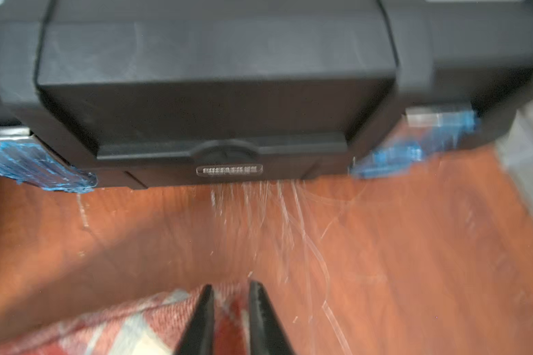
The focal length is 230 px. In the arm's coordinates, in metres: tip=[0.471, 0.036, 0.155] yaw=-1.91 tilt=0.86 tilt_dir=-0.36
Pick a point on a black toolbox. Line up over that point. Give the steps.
Black toolbox: pixel (216, 72)
Where the gripper would land: (234, 284)
Error right in the image ≈ -0.011 m
Error up in the image ≈ 0.085 m
Image right, in the arm's axes = (cos(yaw), sin(yaw)) = (cos(-1.91), sin(-1.91)) = (-0.333, -0.943)
Image up, in the arm's axes = (-sin(yaw), cos(yaw)) = (0.943, -0.333)
Move = error right × image right + error up × image up = -0.011 × (-0.333, -0.943) + 0.085 × (0.943, -0.333) = (0.084, -0.018) m
New position = tip + move = (0.471, 0.036) + (0.084, -0.018) = (0.555, 0.018) m
Distance to move = √(0.084² + (-0.018)²) = 0.086 m
Lined up before the move (within 0.02 m)? 0.086 ≥ 0.02, so no
